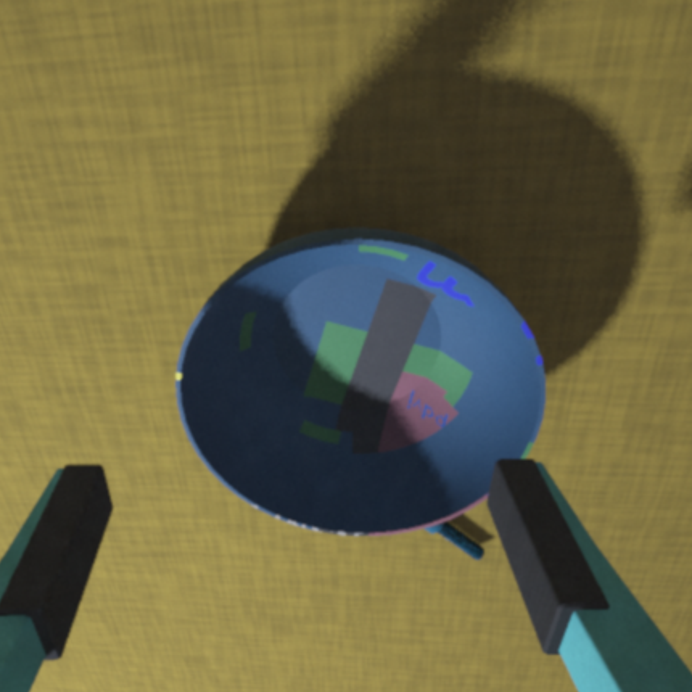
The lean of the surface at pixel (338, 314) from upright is 90 degrees.
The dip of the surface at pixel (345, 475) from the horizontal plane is 60 degrees.
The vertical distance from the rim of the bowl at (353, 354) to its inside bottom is 3.7 centimeters.
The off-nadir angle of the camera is 32 degrees.
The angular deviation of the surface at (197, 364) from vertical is 16 degrees.
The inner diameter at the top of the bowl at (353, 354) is 9.8 centimeters.
